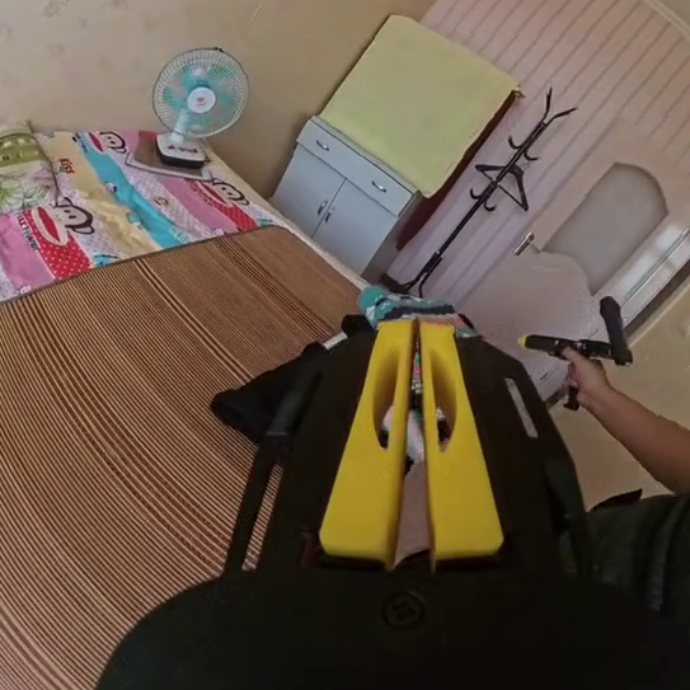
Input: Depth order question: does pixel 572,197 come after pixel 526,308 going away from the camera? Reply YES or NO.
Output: NO.
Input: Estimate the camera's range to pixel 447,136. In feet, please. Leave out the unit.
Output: 5.8
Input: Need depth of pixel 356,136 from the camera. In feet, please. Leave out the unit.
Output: 6.3
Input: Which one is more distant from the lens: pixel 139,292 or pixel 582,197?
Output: pixel 582,197
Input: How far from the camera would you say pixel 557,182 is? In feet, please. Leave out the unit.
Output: 6.0
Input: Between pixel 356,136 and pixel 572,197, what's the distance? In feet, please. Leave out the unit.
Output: 4.7
